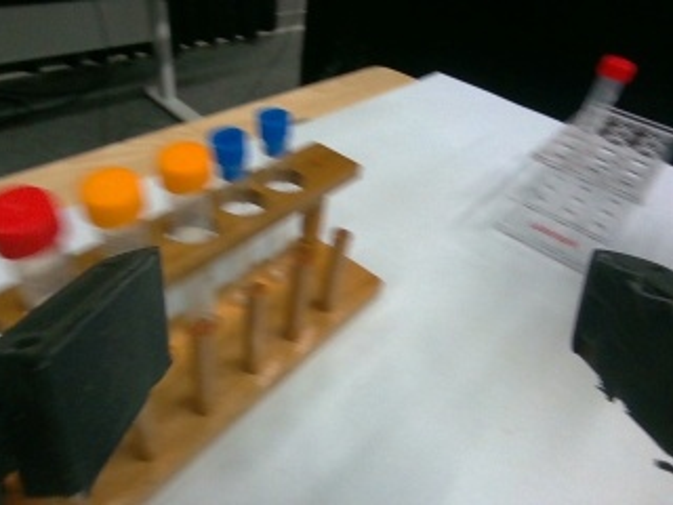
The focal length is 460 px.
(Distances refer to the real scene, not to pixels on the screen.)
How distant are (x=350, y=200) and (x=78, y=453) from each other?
1.091 ft

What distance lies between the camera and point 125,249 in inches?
6.46

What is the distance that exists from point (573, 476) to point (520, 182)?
0.954 feet

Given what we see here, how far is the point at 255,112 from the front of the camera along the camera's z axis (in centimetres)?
53.1

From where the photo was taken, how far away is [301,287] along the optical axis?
8.80 inches

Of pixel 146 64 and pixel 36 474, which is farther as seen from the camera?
pixel 146 64

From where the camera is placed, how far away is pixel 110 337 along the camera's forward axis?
72mm

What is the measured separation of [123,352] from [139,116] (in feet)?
6.096

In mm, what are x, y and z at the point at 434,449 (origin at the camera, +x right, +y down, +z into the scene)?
(49, 99, 230)

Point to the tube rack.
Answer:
[257, 329]

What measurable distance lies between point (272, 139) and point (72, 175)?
269 mm

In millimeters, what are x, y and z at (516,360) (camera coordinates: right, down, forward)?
(110, 66, 280)

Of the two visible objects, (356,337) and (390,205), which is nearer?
(356,337)

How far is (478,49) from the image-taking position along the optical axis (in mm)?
1174

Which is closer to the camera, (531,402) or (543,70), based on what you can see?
(531,402)

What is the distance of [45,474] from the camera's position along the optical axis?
0.204 feet

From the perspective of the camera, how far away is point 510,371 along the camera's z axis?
10.78 inches

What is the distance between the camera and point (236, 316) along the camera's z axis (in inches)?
10.16
